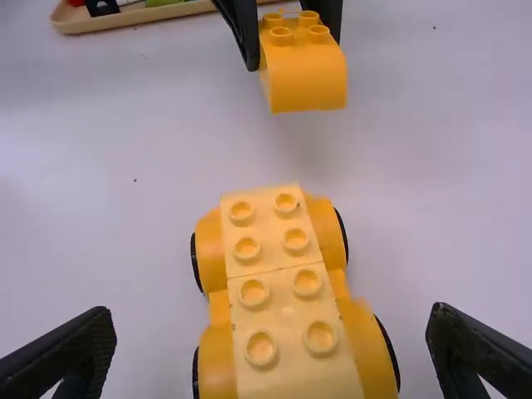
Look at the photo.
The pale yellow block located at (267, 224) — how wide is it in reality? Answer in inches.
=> 1.2 inches
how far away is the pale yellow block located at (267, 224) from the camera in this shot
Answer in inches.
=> 4.5 inches
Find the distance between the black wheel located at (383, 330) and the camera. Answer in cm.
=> 10.1 centimetres
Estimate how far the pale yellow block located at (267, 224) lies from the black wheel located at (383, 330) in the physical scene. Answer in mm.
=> 50 millimetres
